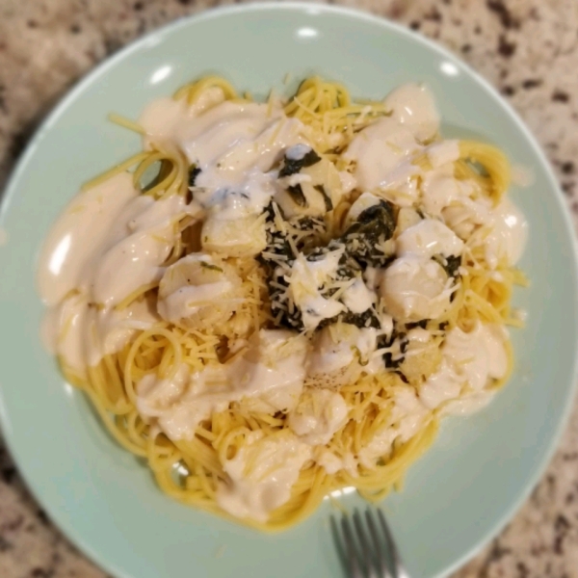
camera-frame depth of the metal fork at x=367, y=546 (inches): 18
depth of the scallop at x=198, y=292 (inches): 16
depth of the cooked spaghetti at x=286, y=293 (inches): 17
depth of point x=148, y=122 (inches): 17
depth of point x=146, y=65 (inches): 17
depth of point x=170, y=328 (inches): 17
